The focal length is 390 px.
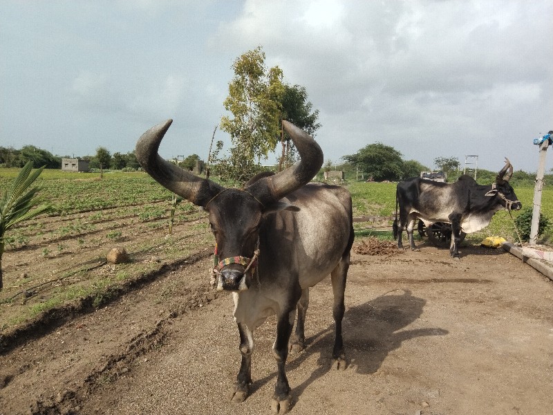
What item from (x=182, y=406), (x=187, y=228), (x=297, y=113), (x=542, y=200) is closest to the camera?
(x=182, y=406)

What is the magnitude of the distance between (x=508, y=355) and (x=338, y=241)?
2.78 meters

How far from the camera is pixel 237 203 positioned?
3.45 meters

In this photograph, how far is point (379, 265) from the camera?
9.86m

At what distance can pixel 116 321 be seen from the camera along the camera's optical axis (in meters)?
5.83

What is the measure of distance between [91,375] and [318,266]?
280 cm

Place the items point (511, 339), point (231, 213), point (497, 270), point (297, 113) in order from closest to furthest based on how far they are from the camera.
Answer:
point (231, 213)
point (511, 339)
point (497, 270)
point (297, 113)

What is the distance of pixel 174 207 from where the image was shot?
1130 centimetres

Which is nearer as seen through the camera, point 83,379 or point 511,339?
point 83,379

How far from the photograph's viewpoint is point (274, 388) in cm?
441

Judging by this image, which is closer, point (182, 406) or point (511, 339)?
point (182, 406)

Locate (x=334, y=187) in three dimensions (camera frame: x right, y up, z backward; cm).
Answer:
(82, 29, -557)

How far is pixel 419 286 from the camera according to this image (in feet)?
27.2

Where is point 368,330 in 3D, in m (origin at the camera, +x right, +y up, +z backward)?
(1.40, -1.87, -5.99)

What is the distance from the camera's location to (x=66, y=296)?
245 inches

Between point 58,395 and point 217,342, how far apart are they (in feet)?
6.47

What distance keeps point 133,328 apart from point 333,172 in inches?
2089

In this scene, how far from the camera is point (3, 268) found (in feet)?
26.6

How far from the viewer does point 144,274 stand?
7.73 metres

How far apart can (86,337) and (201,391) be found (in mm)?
2023

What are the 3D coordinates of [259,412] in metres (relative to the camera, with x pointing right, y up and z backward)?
(-0.17, -2.09, -4.01)

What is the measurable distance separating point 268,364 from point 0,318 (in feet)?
12.5
